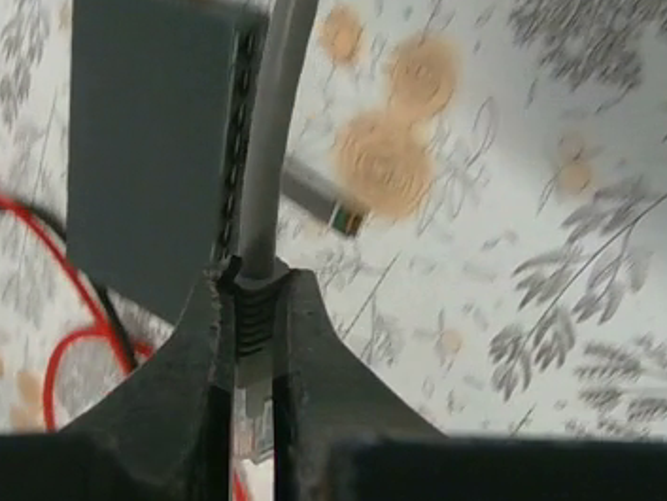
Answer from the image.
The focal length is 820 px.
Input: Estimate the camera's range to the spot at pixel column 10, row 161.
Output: 483mm
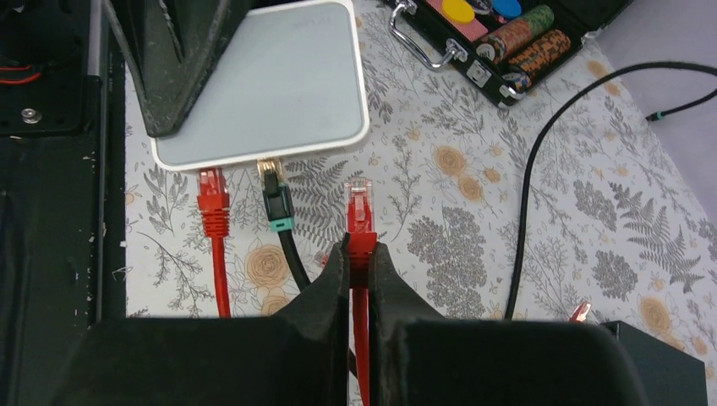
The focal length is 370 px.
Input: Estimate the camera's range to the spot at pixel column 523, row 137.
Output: 476mm
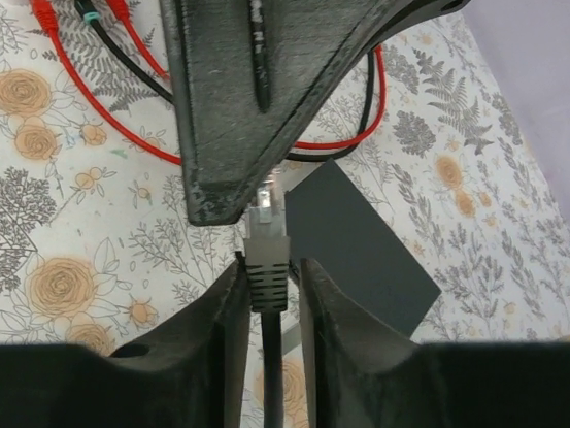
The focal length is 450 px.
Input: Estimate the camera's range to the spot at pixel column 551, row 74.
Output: 581mm
